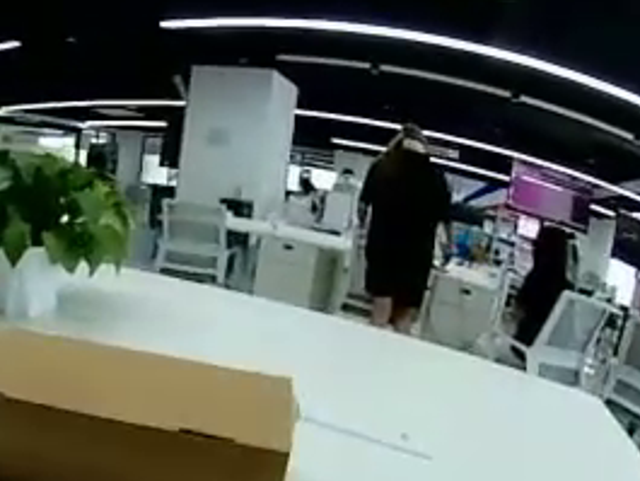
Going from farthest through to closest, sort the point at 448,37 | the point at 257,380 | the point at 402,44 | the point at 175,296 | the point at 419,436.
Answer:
the point at 402,44 > the point at 448,37 > the point at 175,296 > the point at 419,436 > the point at 257,380

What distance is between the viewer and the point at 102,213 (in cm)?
80.0

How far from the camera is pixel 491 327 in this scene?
124.11 inches

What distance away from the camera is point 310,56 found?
5545 mm

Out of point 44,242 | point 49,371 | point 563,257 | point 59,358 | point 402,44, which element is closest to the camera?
point 49,371

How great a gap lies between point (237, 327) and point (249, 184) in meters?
5.02

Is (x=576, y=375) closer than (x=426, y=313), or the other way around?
(x=576, y=375)

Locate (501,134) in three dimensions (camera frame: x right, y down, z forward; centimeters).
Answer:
(248.0, -150.1, 652.2)

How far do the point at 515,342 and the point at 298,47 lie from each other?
400.8cm

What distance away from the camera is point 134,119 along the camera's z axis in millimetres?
5893

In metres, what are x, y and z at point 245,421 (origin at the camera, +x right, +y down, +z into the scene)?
(-0.054, 0.135, 0.363)

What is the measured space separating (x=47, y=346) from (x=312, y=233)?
11.954 ft

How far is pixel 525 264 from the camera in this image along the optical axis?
351.1cm

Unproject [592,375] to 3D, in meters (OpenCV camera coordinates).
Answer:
(1.673, 0.651, 2.676)

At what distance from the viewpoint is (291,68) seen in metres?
6.05

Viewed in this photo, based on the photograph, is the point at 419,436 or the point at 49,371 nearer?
the point at 49,371

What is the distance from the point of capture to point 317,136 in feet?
21.86

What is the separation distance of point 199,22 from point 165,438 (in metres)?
4.50

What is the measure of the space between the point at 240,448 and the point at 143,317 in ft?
2.12

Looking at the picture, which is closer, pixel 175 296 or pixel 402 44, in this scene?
pixel 175 296

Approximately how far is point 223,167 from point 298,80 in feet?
5.26

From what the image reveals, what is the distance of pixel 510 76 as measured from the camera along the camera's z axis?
5.07 metres

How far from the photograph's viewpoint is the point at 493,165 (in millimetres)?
6574
